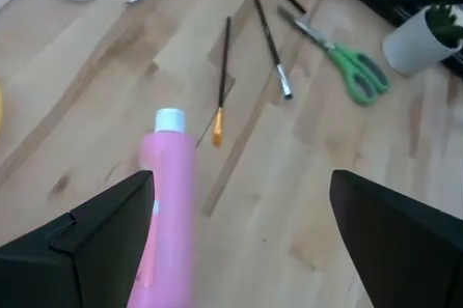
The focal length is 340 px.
Does the direction the gripper faces take it within 1.3 in of the white cap at (170, 116)? Answer yes or no. No.
